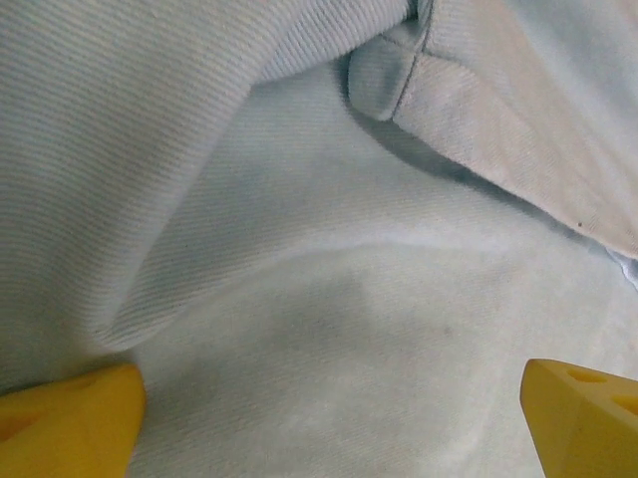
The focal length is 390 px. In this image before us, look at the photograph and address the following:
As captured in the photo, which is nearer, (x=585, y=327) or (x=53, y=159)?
(x=53, y=159)

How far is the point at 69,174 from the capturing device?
0.07 m

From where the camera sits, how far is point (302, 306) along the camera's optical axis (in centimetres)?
12.1

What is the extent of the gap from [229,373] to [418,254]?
7.8 cm

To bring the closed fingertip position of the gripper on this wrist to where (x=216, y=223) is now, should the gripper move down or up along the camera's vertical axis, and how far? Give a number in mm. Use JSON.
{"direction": "up", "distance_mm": 38}

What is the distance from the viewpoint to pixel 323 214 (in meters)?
0.11

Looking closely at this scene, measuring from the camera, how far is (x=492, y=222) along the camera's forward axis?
0.16 meters

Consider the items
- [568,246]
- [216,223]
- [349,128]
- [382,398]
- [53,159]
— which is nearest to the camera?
[53,159]

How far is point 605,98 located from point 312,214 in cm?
18.3

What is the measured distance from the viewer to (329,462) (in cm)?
12.1

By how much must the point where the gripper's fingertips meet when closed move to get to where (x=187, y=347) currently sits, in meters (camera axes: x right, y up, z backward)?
(-0.037, 0.006, -0.009)

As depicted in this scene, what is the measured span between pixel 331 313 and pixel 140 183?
2.84 inches

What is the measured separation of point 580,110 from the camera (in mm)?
189

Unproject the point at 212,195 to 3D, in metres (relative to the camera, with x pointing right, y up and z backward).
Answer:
(-0.027, 0.011, -0.097)

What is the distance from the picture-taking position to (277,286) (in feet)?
0.38

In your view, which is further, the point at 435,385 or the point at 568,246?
the point at 568,246

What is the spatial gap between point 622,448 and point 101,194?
10.1 centimetres

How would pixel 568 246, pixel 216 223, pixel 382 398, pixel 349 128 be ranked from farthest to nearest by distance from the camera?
pixel 568 246, pixel 382 398, pixel 349 128, pixel 216 223

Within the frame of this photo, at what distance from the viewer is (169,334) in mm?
100

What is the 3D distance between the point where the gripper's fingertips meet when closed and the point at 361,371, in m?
0.04

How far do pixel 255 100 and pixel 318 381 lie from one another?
8.5cm

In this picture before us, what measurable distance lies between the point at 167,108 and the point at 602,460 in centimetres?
10.0

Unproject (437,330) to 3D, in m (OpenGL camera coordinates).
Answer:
(0.045, -0.036, -0.153)

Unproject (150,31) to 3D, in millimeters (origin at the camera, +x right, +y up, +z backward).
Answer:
(-30, 37, -68)

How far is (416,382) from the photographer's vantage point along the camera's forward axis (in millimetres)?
146

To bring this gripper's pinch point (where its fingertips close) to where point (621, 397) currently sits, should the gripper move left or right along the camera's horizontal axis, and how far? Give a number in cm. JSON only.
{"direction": "right", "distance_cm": 5.3}

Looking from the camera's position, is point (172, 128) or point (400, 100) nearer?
point (172, 128)
